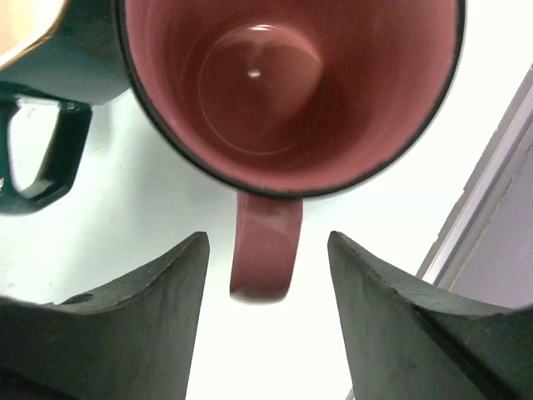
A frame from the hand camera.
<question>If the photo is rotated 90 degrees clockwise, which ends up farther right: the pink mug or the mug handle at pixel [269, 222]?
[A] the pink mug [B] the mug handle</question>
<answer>[A]</answer>
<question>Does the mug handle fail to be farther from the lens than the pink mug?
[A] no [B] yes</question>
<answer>[B]</answer>
